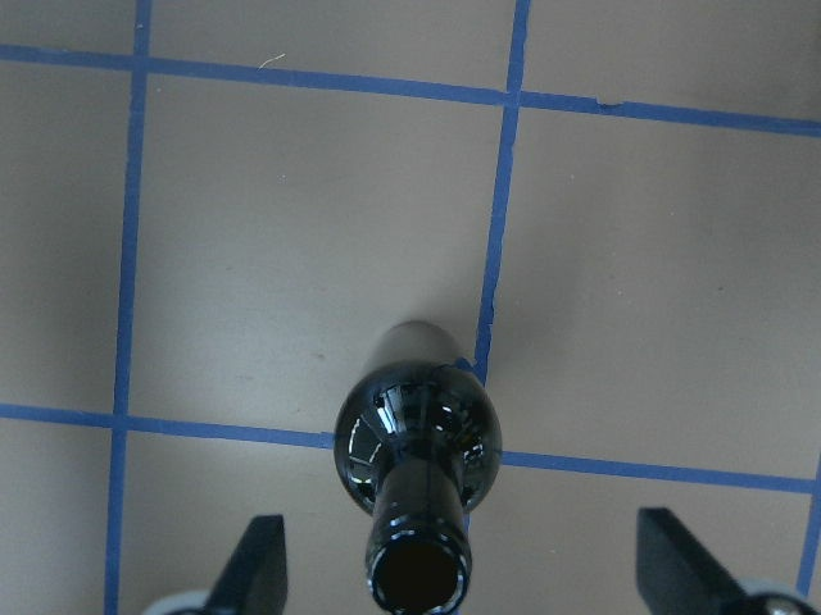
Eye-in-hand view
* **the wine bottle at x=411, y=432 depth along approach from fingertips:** 7.0 cm.
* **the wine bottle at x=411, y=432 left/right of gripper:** Left.
